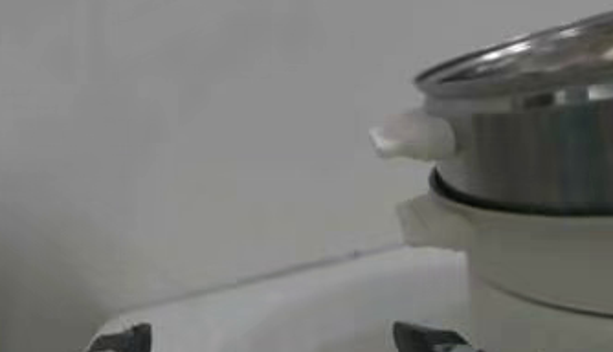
(1) Roughly how much farther back than the surface at 531,319 is the surface at 213,222, in centimeters?
Solution: 39.4 cm.
(2) I need to know if the surface at 276,215 is closer than 150 cm to the camera.
Solution: Yes.
(3) How far off is the surface at 235,4 from whoever took this picture, in centimeters?
Solution: 69.1 cm.
(4) I need to know which is nearer the camera, the surface at 599,79 or the surface at 538,294.
Solution: The surface at 599,79.
(5) Next, the distance between the surface at 213,222 and the surface at 538,294. Measure in centimeters.
Solution: 47.1 cm.
(6) What's the depth of the surface at 544,187 in this frame, in centimeters?
Solution: 31.3 cm.
(7) Measure how far the surface at 531,319 and the surface at 276,215 are from each other. Measure in centimeters.
Solution: 42.8 cm.
